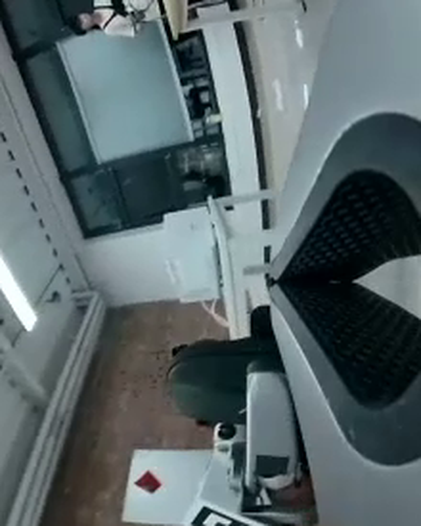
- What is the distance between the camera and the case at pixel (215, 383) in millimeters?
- The picture puts the case at pixel (215, 383) at a depth of 192 mm.
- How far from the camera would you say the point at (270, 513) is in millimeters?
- The depth of the point at (270, 513) is 165 mm.
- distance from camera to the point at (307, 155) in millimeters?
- The picture puts the point at (307, 155) at a depth of 86 mm.
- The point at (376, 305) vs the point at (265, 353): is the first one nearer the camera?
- Yes
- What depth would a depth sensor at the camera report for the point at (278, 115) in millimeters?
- The estimated depth of the point at (278, 115) from the camera is 2489 mm.
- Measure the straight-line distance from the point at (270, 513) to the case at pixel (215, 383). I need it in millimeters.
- The point at (270, 513) and the case at pixel (215, 383) sit about 102 mm from each other.
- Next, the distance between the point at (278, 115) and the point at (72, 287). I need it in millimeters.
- A straight line from the point at (278, 115) to the point at (72, 287) would be 3436 mm long.
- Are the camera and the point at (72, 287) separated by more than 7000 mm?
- No
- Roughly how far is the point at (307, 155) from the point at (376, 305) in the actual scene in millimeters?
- Straight-line distance, the point at (307, 155) to the point at (376, 305): 61 mm.
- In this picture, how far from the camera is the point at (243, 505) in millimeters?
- The depth of the point at (243, 505) is 170 mm.
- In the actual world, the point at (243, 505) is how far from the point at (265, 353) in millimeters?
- Straight-line distance, the point at (243, 505) to the point at (265, 353): 111 mm.
